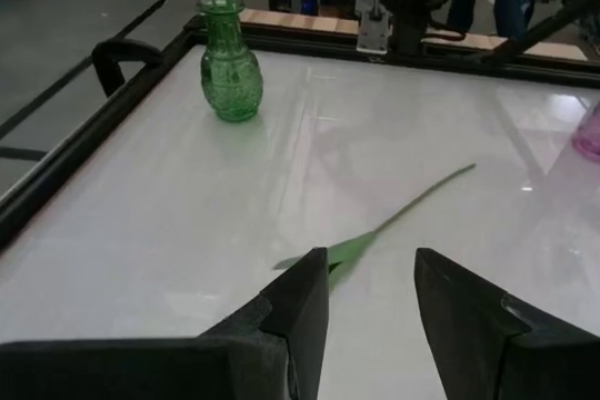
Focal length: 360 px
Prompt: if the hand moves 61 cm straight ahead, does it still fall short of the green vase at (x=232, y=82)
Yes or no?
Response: No.

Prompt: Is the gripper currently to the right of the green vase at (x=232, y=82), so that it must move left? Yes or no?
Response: Yes.

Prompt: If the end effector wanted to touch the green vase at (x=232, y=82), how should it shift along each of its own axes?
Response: Left 13.7 cm; up 4.5 cm; forward 34.9 cm.

